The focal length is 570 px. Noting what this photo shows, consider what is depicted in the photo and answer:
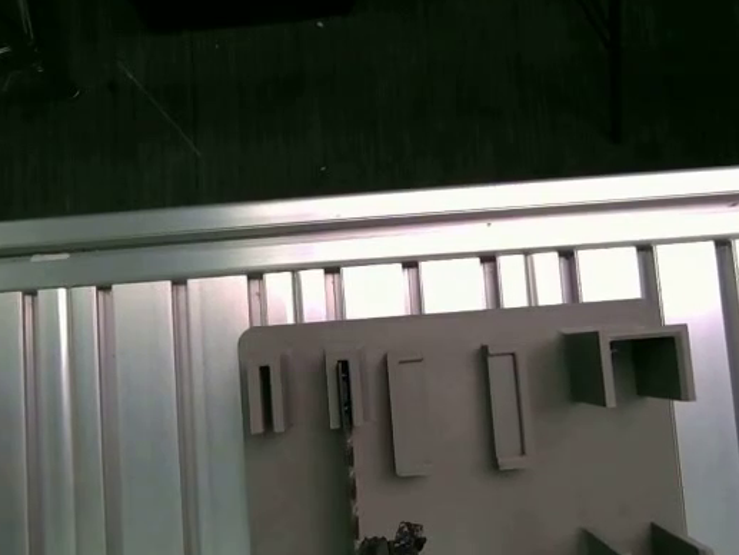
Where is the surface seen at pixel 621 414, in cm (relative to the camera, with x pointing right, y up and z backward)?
(12.3, -6.7, -27.7)

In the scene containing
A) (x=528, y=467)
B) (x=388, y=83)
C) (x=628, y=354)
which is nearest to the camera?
(x=528, y=467)

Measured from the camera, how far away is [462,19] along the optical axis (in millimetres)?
1164

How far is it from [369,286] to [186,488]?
0.136m

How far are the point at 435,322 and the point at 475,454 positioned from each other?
6.7cm

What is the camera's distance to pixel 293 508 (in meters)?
0.268

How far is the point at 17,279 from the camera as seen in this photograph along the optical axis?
28.1 centimetres

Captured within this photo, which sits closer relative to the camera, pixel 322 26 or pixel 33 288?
pixel 33 288

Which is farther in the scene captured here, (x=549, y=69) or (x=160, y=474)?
(x=549, y=69)

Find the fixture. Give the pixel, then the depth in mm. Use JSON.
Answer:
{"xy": [528, 502], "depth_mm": 271}

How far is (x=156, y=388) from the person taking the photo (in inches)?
10.90

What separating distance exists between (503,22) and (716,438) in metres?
1.065

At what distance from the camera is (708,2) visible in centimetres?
118.4

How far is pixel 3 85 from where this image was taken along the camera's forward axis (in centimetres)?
113.9

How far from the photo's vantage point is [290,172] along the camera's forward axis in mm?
1114

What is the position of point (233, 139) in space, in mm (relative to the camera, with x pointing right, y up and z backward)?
(-269, 272, -1121)

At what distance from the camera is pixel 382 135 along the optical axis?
112.7cm

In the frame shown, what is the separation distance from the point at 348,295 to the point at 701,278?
0.178m
